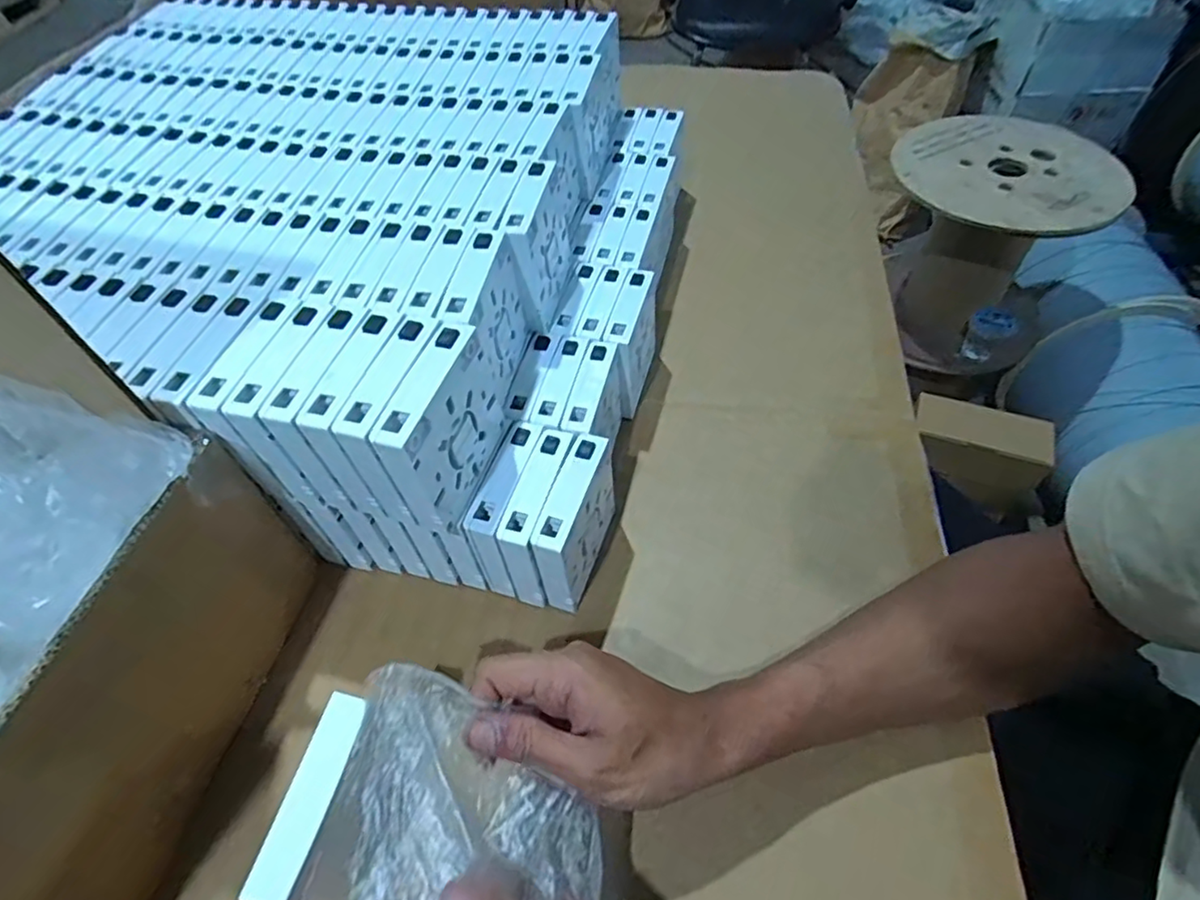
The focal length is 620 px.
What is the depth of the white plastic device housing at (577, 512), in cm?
40.6
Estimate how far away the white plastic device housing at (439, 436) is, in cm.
35.0
